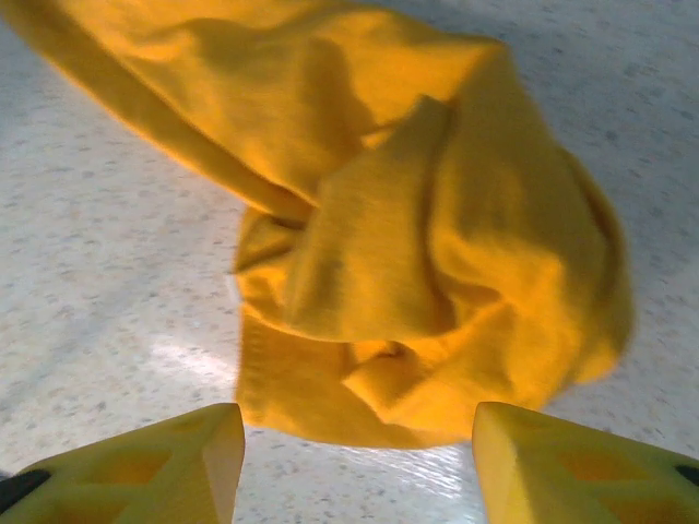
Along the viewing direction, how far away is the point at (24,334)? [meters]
0.247 meters

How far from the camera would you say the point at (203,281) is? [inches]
9.1 inches

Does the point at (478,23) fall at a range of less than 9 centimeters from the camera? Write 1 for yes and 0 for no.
0

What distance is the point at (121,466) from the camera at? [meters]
0.071 meters

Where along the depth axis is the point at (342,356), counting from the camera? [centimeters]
20.5 centimeters

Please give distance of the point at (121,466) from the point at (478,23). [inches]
9.0 inches

